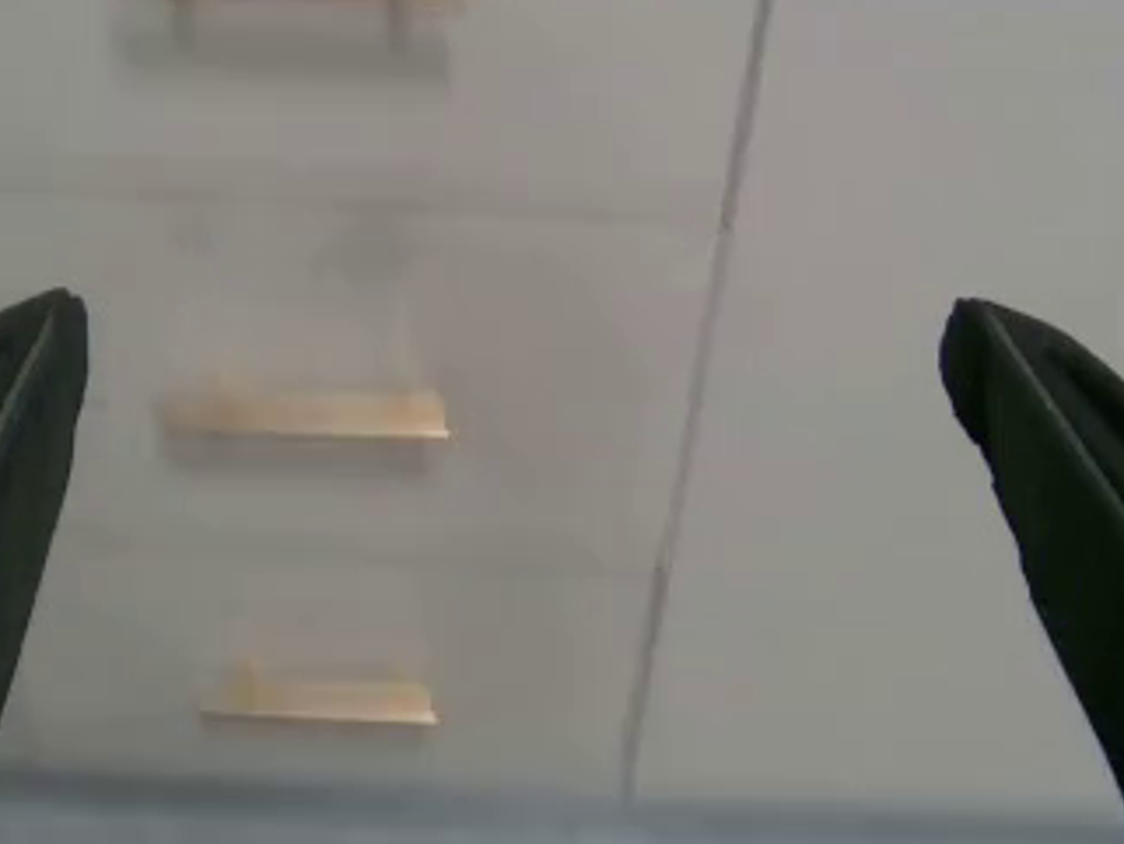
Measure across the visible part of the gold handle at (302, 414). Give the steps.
Physical size ~ 15.5 cm
Edges: (159, 414), (446, 414)
Size in the image = 446 - 159 = 287 px
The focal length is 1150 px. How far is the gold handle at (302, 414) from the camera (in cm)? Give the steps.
Distance = focal length * physical size / size in the image = 1150 * 15.5 / 287 = 62.1 cm
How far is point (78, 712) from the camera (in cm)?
77.4
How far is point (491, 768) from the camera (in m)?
0.814
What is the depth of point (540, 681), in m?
0.742
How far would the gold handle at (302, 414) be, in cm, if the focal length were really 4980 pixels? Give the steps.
Distance = focal length * physical size / size in the image = 4980 * 15.5 / 287 = 269.0 cm
